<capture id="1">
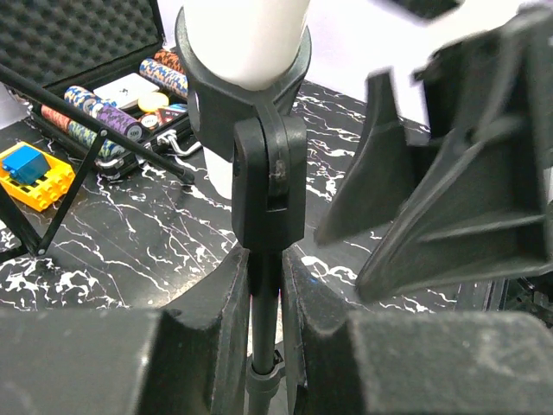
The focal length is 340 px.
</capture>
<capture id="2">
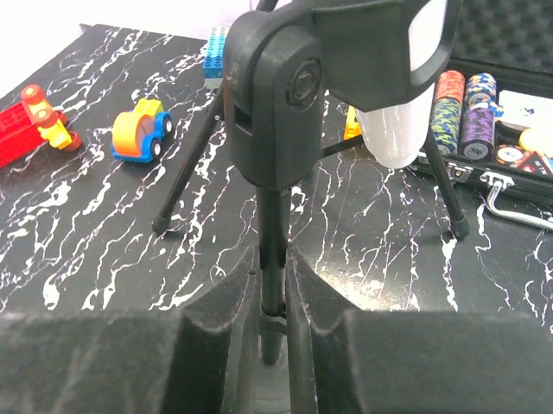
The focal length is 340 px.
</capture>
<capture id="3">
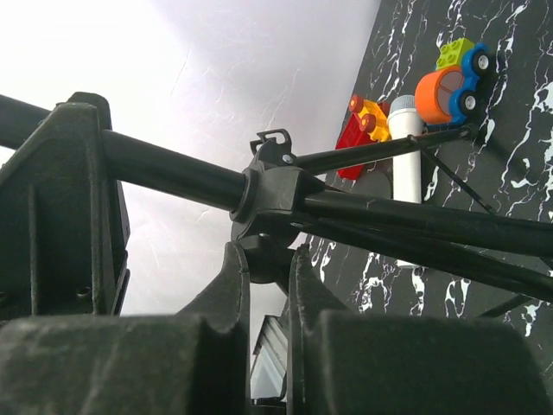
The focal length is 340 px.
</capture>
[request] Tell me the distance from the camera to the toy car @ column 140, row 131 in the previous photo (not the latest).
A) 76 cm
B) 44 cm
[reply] B)
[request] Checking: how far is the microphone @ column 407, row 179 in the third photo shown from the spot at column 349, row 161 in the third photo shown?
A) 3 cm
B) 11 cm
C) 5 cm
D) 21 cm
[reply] D)
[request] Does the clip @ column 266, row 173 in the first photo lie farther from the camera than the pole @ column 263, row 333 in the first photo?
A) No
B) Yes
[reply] A)
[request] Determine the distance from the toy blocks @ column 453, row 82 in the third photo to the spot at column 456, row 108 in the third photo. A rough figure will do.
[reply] 3 cm
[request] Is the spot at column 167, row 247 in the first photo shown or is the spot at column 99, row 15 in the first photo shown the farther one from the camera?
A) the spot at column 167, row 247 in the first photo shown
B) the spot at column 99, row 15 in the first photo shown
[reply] B)
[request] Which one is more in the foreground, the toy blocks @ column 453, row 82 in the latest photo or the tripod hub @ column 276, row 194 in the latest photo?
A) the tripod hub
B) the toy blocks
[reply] A)
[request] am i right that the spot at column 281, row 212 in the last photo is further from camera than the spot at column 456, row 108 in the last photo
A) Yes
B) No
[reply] B)
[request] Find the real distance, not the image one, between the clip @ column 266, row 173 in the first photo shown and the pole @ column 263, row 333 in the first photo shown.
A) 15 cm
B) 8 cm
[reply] B)
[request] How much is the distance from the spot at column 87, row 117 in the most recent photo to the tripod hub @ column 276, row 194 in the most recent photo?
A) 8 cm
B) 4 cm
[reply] A)
